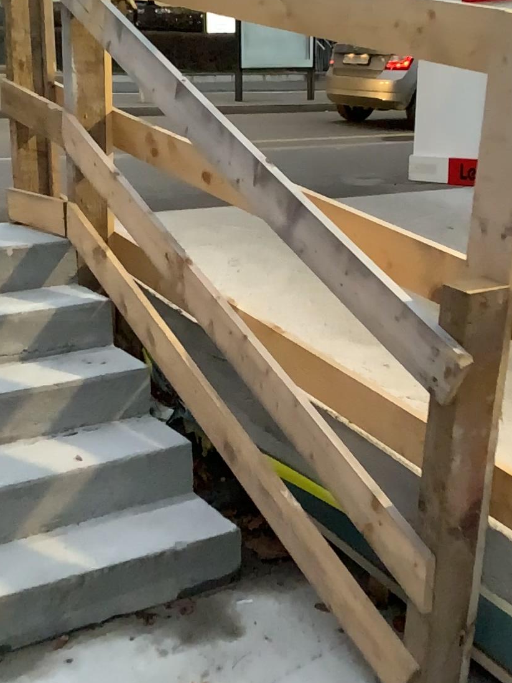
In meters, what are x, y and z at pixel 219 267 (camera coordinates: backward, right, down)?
(-3.65, -0.14, -0.27)

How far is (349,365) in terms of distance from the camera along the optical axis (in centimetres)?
282

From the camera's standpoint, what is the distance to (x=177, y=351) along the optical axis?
3.09 meters

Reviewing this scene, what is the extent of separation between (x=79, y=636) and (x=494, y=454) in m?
1.16

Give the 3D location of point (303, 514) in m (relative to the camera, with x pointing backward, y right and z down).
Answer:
(-2.66, 0.13, 0.46)

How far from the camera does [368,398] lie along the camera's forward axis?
103 inches

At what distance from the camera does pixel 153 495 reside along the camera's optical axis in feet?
9.86

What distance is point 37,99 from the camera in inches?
151

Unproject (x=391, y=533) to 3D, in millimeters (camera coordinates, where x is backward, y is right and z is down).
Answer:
(-2210, 302, 425)

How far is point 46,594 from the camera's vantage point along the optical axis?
2.56 meters

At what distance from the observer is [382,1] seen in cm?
224

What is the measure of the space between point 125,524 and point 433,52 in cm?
157

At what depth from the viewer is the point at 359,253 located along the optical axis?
2.31m

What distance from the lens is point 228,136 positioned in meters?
2.57

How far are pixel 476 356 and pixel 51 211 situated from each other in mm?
2303
